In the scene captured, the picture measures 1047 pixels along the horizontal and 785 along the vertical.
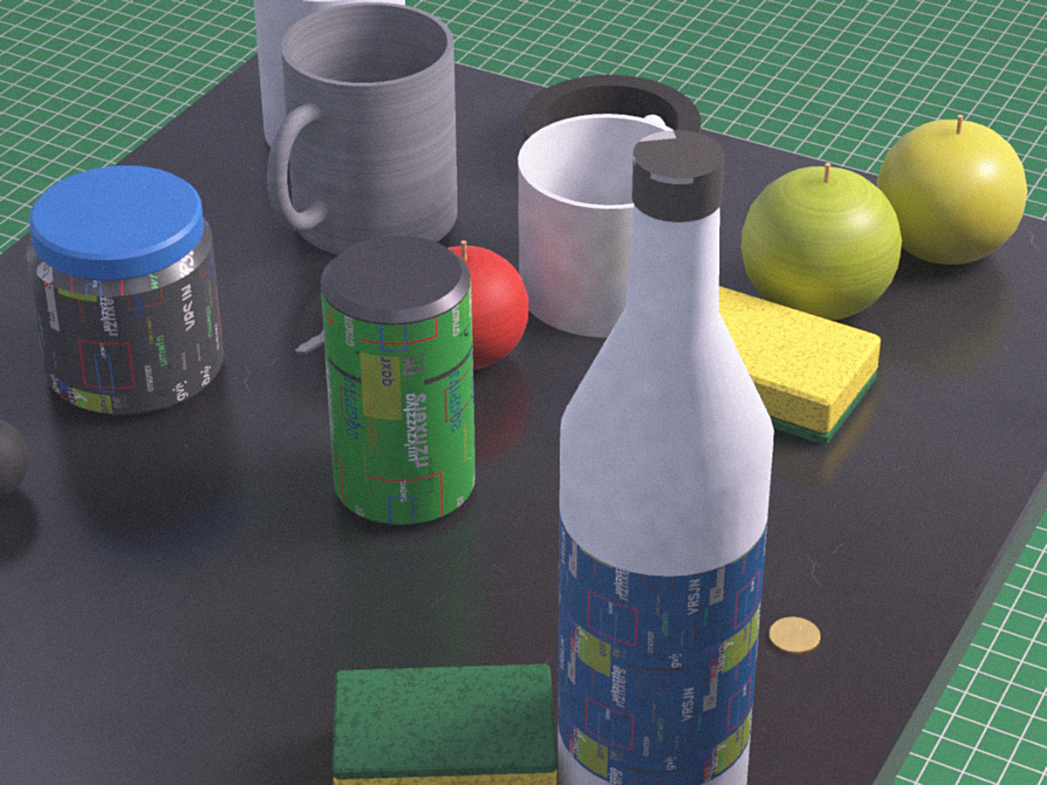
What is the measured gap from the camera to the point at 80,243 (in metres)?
1.10

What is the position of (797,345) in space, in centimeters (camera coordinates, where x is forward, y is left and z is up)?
(115.5, -13.4, 2.3)

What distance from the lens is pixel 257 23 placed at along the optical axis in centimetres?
131.3

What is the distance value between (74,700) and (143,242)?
227 millimetres

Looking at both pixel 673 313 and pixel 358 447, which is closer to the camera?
pixel 673 313

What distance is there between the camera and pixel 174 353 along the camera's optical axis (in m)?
1.14

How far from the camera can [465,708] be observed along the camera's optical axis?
0.95m

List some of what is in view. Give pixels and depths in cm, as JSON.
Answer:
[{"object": "mug", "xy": [366, 130], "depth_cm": 121.6}, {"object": "coin", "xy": [794, 636], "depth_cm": 102.7}]

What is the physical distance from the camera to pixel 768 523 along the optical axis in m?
1.09

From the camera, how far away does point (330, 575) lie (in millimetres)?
1062

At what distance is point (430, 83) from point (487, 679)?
0.38m

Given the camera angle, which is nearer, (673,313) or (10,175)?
(673,313)

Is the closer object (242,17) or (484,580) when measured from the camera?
(484,580)

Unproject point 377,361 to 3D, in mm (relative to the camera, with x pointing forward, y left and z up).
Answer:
(1027, 63, 13)

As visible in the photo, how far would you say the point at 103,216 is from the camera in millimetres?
1123

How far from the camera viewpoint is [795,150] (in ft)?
9.58

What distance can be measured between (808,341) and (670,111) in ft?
0.79

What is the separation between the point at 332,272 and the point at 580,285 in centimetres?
18.9
